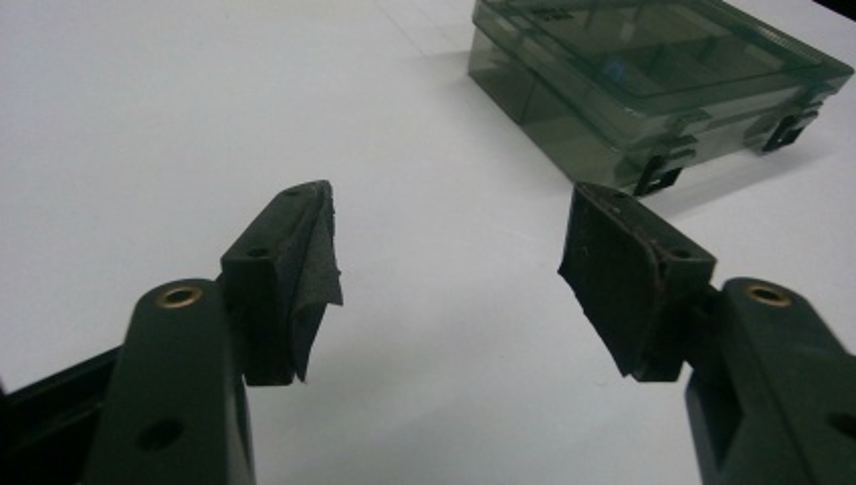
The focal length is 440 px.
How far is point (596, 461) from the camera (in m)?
0.14
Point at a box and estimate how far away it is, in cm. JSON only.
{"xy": [647, 85], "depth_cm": 21.9}
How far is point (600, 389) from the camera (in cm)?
16.0
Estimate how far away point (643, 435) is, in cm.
15.1
